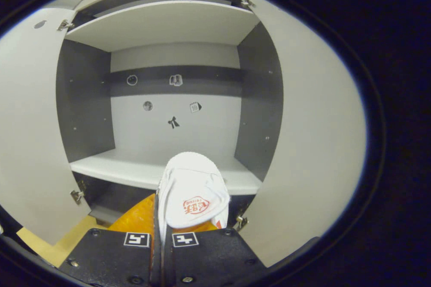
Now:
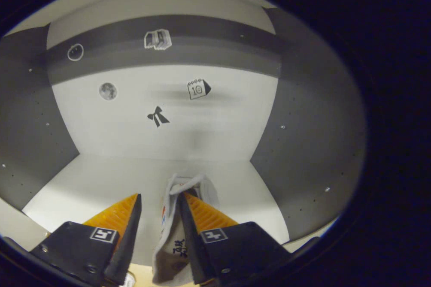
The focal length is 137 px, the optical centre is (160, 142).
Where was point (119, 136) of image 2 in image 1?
[149, 134]
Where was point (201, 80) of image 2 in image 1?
[196, 102]
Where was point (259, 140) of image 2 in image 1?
[237, 139]
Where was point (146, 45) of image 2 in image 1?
[170, 83]
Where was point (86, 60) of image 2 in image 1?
[137, 86]
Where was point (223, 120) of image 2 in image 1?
[210, 125]
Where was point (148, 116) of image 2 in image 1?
[168, 121]
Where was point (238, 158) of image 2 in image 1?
[225, 153]
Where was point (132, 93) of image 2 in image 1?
[161, 108]
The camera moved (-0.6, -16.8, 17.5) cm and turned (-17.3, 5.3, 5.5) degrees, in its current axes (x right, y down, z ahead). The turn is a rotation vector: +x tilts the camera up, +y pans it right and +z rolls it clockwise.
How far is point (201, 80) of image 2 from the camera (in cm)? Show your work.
Match in image 1: (196, 102)
Lens distortion: too large to triangulate
Depth: about 20.5 cm
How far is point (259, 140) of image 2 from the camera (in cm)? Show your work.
Match in image 1: (237, 139)
Lens distortion: too large to triangulate
Depth: about 26.5 cm
